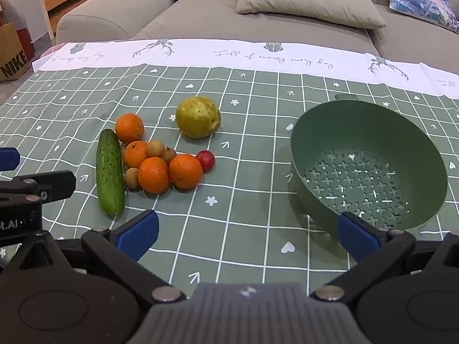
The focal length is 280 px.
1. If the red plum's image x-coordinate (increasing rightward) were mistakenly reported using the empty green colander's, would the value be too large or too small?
too large
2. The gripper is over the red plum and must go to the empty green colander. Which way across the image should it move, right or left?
right
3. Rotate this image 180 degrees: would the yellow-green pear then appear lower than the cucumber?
yes
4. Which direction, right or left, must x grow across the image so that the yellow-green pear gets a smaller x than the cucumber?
left
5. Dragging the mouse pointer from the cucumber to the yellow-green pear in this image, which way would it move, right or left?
right
